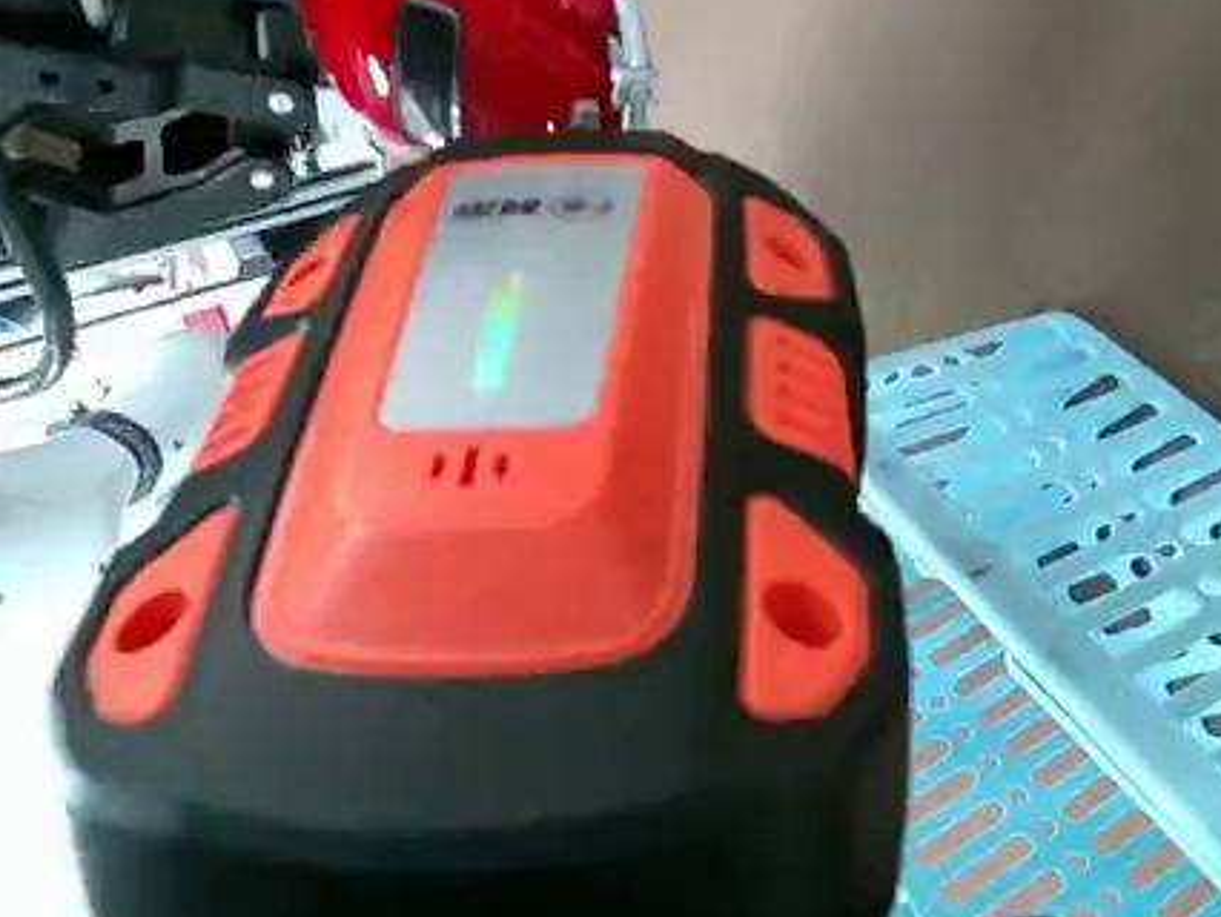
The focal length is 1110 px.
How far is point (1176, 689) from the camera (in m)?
0.35
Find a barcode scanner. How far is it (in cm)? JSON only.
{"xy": [514, 588], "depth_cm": 7.7}
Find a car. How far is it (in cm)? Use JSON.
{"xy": [457, 4], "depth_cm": 14.7}
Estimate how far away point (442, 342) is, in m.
0.10
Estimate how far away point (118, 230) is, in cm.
22.4
